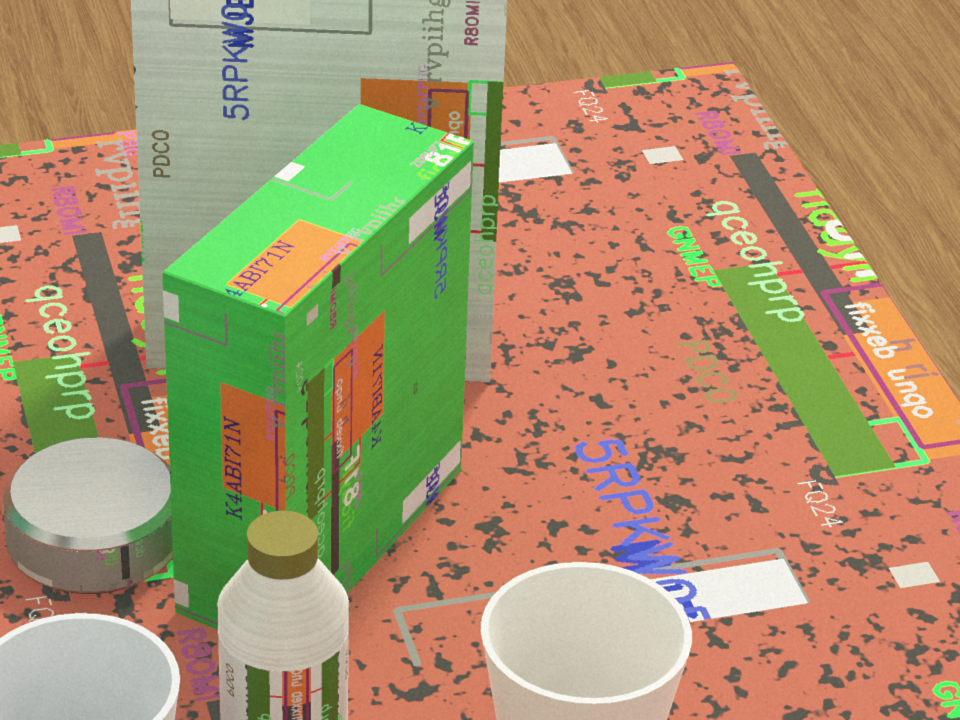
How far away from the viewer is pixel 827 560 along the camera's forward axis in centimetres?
142.6

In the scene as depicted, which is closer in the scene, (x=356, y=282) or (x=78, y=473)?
(x=356, y=282)

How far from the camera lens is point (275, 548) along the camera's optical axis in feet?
3.993

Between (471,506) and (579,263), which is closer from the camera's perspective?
(471,506)

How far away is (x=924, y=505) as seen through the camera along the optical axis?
1463 mm

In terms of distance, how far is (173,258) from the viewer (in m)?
1.491

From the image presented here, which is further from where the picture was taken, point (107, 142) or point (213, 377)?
point (107, 142)

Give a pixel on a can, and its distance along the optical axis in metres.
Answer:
[89, 515], 1.380 metres

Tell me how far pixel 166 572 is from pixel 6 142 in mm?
2006

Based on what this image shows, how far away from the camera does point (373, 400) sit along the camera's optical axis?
1348mm

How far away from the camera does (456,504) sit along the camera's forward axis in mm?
1451

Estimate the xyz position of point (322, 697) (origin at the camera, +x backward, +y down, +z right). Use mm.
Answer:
(-1251, 146, -68)

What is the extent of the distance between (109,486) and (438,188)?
22.1cm

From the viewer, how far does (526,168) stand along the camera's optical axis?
1.705 m

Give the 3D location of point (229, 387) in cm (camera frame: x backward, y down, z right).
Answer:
(-127.8, 1.2, -11.0)

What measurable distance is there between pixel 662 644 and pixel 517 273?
1.260 ft

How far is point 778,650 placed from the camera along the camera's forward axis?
4.500ft

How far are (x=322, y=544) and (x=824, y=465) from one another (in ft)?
0.944
